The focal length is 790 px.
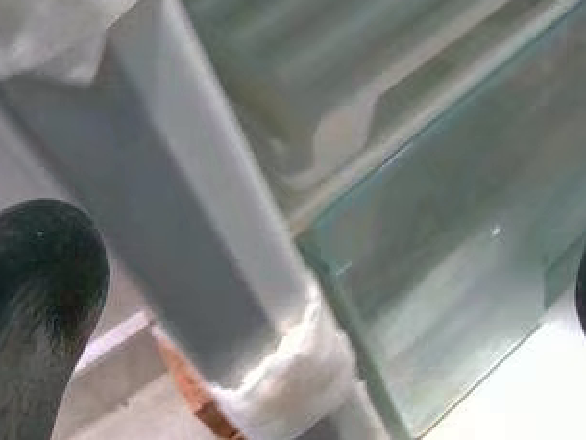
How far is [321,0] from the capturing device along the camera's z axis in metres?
0.323

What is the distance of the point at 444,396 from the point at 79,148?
376mm

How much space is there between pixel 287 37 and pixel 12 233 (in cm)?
24.3

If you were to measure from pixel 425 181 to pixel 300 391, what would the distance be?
16.3 centimetres

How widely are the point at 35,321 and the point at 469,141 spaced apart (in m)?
0.291

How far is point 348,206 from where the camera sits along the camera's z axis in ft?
1.047

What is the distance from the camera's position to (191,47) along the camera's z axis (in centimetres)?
13.1

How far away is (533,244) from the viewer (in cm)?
44.4

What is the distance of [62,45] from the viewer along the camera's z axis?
0.112m

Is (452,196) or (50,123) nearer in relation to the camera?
(50,123)

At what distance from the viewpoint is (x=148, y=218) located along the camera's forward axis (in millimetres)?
145

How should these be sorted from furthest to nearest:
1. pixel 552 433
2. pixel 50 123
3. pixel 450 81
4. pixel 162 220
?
pixel 552 433 > pixel 450 81 > pixel 162 220 > pixel 50 123

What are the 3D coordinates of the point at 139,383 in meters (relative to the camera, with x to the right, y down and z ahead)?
(-0.169, 0.179, 0.868)

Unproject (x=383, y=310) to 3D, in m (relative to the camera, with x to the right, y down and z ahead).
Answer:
(0.043, 0.043, 0.377)

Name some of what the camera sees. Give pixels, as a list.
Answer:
- clear drawer (542, 179)

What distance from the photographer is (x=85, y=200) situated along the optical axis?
133mm

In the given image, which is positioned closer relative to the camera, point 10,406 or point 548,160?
point 10,406

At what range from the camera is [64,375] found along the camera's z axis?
0.094 metres
